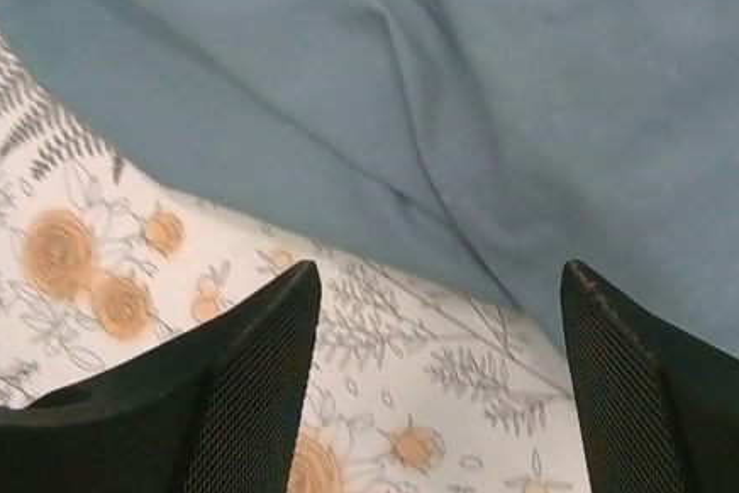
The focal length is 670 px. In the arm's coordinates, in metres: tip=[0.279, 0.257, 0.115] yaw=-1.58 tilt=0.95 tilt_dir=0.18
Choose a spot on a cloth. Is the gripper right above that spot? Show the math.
Cloth: pixel (641, 26)
Where the gripper would land: (495, 261)
Gap right in the picture ≈ 0.045 m
Gap up in the picture ≈ 0.069 m
Picture right, in the arm's axes = (cos(yaw), sin(yaw)) = (cos(-1.58), sin(-1.58)) = (-0.009, -1.000)
Picture up, in the arm's axes = (-sin(yaw), cos(yaw)) = (1.000, -0.009)
Move = gap right × picture right + gap up × picture up = 0.045 × (-0.009, -1.000) + 0.069 × (1.000, -0.009) = (0.069, -0.046) m
Goal = tip + move = (0.279, 0.257) + (0.069, -0.046) = (0.348, 0.211) m
Length of the move = √(0.069² + (-0.046)²) = 0.083 m
Lined up (within 0.02 m)? 0.083 ≥ 0.02, so no
